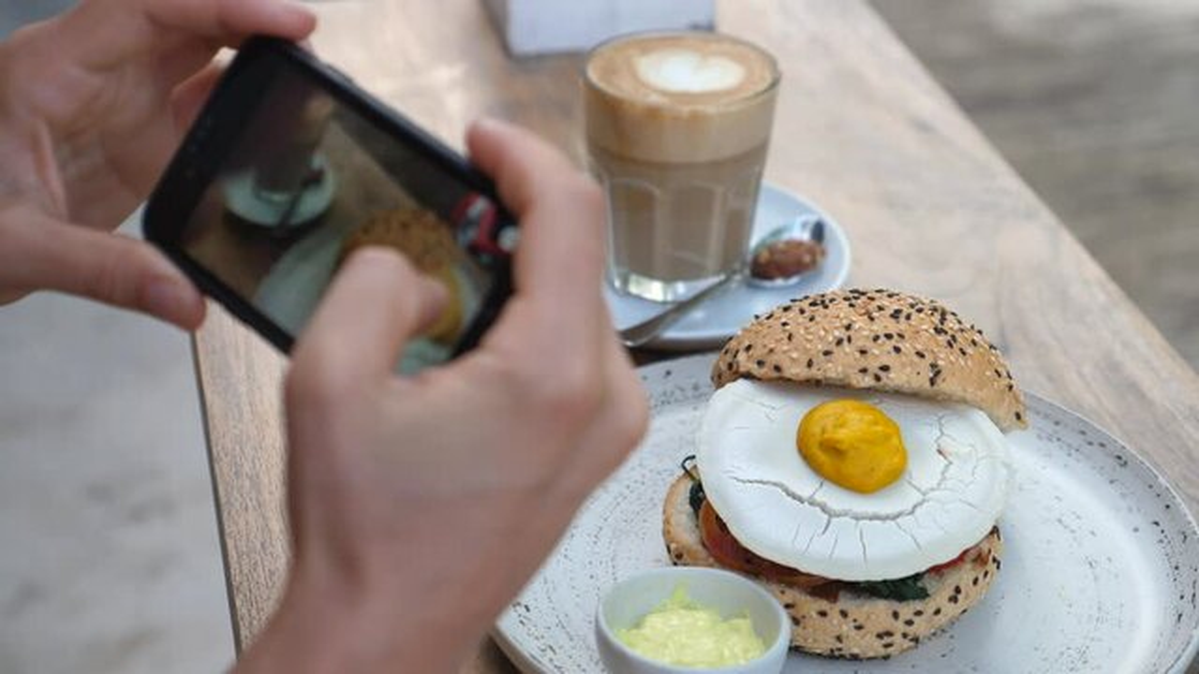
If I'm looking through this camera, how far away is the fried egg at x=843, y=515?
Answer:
Close to 80.8 cm.
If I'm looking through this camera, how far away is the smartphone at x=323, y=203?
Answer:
Close to 72.2 cm.
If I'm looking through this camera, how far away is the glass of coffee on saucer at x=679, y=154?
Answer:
Close to 99.7 cm.
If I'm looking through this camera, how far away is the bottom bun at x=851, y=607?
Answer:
Close to 80.1 cm.
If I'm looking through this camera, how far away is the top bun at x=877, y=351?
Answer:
Close to 84.7 cm.
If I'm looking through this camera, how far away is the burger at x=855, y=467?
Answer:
Close to 81.2 cm.
